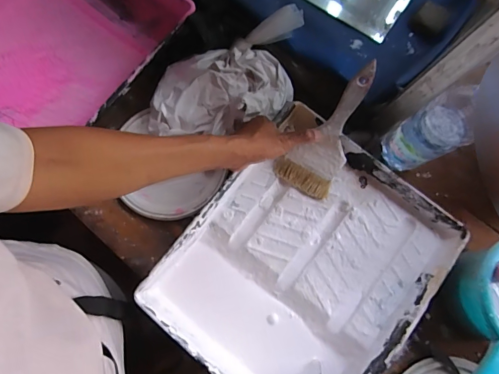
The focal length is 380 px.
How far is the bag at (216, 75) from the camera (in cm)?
56.9
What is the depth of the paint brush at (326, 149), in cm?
51.3
